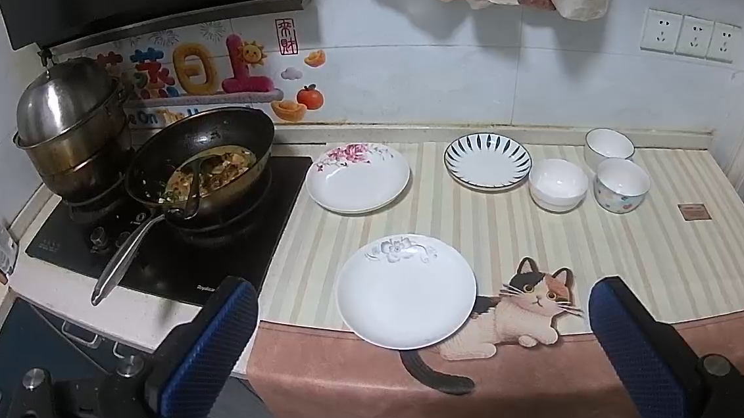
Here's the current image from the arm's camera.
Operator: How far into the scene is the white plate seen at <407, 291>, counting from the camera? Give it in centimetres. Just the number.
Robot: 64.1
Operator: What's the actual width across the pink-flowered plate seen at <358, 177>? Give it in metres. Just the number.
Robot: 0.225
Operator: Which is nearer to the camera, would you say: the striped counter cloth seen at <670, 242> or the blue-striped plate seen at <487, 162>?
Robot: striped counter cloth
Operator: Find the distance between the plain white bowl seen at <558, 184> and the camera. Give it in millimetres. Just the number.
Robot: 818
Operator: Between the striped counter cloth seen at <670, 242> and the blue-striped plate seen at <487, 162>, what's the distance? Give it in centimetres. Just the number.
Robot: 44.2
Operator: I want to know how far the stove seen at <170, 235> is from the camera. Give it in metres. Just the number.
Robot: 0.716
